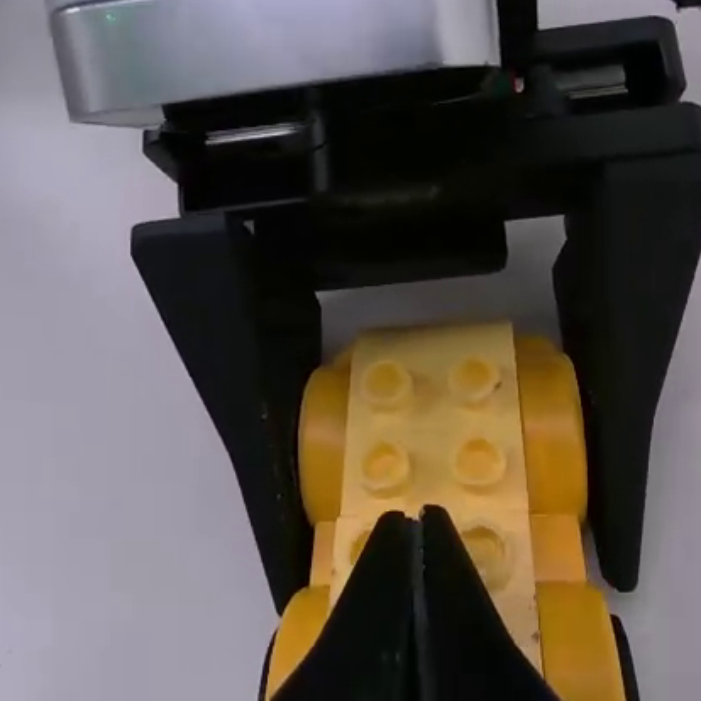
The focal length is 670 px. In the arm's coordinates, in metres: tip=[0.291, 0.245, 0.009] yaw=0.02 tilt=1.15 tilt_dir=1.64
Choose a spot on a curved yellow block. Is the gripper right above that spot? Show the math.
Curved yellow block: at (583, 671)
Spot straight below the gripper: (443, 633)
Offset right in the picture ~ 0.024 m
Offset up in the picture ~ -0.013 m
Picture right, in the arm's axes = (cos(yaw), sin(yaw)) = (cos(0.02), sin(0.02)) = (1.000, 0.020)
Picture up, in the arm's axes = (-sin(yaw), cos(yaw)) = (-0.020, 1.000)
Move = offset right * picture right + offset up * picture up = 0.024 * (1.000, 0.020) + (-0.013) * (-0.020, 1.000) = (0.024, -0.013) m
Goal = tip + move = (0.291, 0.245) + (0.024, -0.013) = (0.315, 0.232) m
Length of the move = sqrt(0.024**2 + (-0.013)**2) = 0.027 m
Lined up (within 0.02 m)? 0.027 >= 0.02, so no
